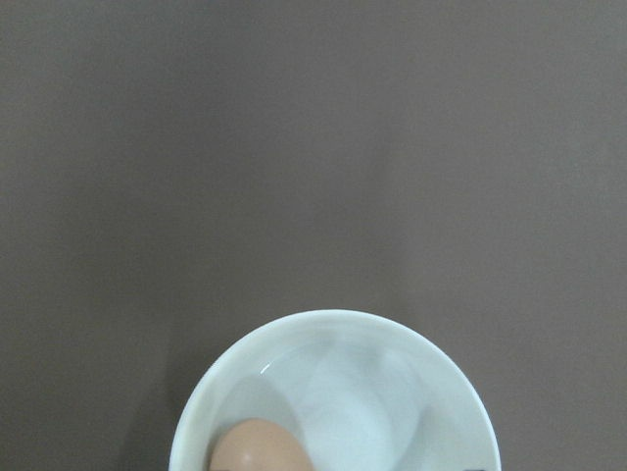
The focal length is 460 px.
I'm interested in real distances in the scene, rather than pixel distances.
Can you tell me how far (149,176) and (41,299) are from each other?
7.6cm

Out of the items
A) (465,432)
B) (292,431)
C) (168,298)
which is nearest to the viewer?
(465,432)

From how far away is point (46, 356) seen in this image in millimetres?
210

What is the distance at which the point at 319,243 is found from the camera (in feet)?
0.71

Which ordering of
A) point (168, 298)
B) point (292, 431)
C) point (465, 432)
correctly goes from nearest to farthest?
point (465, 432)
point (292, 431)
point (168, 298)

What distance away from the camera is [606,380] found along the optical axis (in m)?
0.21

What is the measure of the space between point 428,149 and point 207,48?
121mm

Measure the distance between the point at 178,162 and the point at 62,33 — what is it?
90 millimetres

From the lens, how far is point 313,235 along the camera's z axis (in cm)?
21.8

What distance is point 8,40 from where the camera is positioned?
22.8 cm

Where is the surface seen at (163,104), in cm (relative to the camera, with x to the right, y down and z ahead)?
(-7.4, -6.6, 22.5)

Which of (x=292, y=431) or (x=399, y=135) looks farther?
(x=399, y=135)

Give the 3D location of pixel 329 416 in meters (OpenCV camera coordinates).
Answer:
(0.007, 0.078, 0.199)

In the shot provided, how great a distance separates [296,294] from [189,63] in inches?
4.98

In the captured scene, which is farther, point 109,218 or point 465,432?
point 109,218

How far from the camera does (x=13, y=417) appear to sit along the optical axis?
20.6 cm

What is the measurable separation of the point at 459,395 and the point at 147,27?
0.22 meters

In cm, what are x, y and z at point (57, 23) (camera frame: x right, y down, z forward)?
(-13.0, -10.9, 22.9)

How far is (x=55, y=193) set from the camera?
220mm

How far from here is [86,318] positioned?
0.21m

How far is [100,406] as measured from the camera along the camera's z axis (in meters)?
0.21

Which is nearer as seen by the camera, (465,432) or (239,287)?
(465,432)

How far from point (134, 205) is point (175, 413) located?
0.10m
